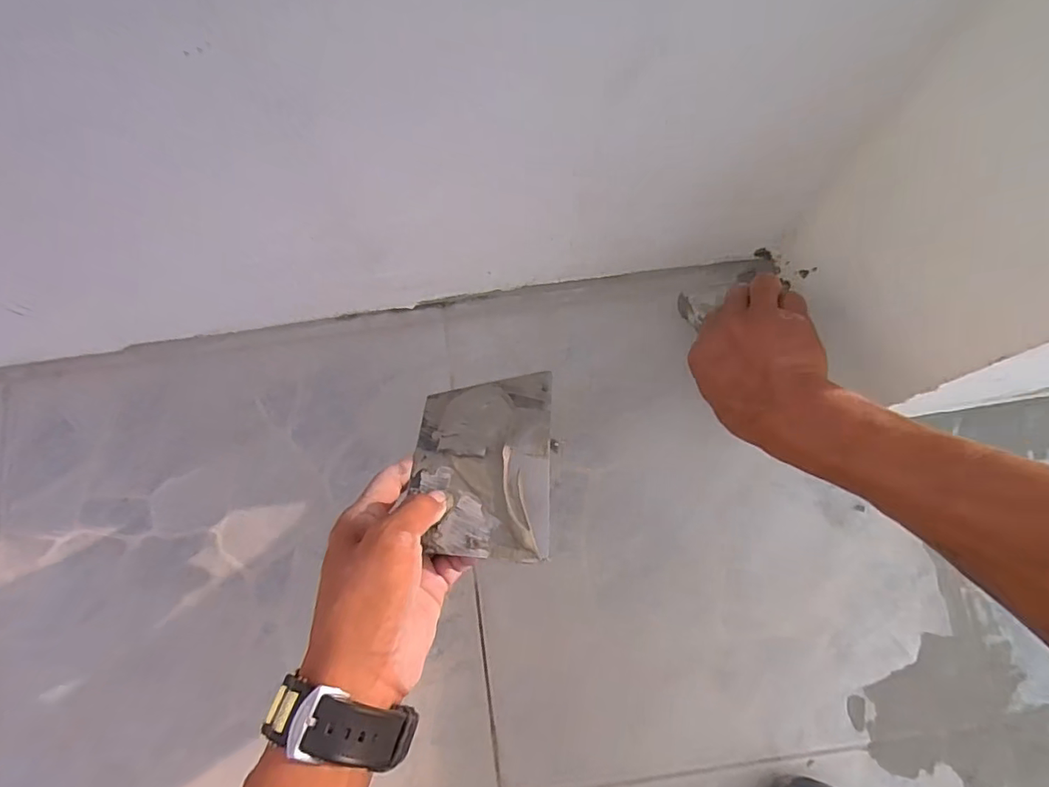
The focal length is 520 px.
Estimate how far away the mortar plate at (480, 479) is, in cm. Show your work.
Edges: (480, 383), (480, 558)
Actual size ≈ 11.3 cm
Size in pixels = 558 - 383 = 175 px
Distance from the camera = focal length * actual size / size in pixels = 520 * 11.3 / 175 = 33.6 cm
